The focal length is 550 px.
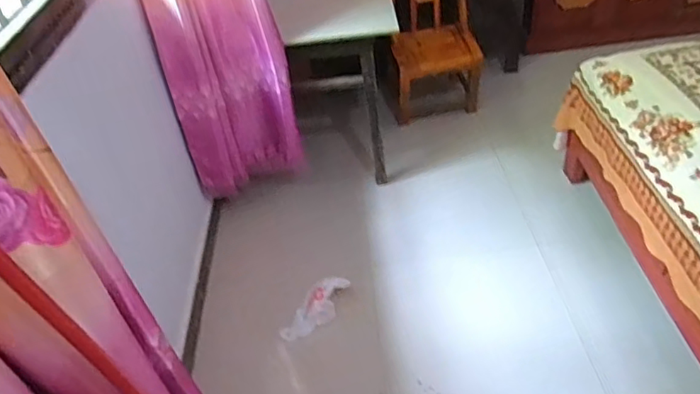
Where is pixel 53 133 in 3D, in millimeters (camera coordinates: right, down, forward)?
(-817, -175, 1509)

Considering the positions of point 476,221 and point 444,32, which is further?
point 444,32

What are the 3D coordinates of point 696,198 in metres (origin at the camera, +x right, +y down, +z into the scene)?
(0.825, 0.003, 1.306)

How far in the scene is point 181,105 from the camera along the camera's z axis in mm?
1813

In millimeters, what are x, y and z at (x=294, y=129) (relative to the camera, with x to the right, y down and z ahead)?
(-196, -238, 1929)

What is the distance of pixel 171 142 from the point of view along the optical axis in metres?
1.804

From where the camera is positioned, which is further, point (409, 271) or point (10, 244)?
point (409, 271)

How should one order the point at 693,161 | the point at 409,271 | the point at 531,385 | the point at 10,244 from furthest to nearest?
the point at 409,271 → the point at 531,385 → the point at 693,161 → the point at 10,244

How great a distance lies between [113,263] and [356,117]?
6.278 feet

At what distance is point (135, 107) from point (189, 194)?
34.8 cm

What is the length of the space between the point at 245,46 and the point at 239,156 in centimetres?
39.4

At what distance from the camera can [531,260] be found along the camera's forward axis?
1.885 m

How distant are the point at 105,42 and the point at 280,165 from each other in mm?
723

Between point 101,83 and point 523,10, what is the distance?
194.9cm

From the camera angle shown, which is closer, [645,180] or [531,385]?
[645,180]

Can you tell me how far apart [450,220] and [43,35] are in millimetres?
1501

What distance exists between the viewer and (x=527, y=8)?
2.623 meters

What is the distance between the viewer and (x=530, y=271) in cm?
186.6

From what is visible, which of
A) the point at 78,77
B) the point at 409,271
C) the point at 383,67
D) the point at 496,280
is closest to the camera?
the point at 78,77

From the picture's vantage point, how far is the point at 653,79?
1630 millimetres

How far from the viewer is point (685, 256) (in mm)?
1322

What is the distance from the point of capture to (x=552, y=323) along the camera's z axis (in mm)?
1732

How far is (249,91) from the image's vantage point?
1.890 metres
